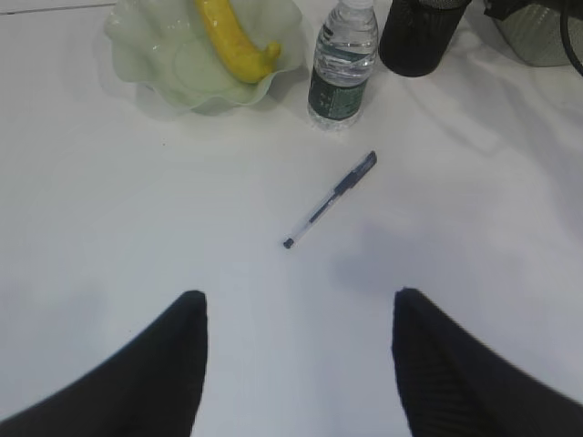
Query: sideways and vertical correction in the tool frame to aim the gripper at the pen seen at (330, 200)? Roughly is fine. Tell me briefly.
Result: Move the gripper 36 millimeters right and 95 millimeters down.
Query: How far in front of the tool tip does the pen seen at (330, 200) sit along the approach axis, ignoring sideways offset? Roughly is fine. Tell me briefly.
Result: 343 millimeters.
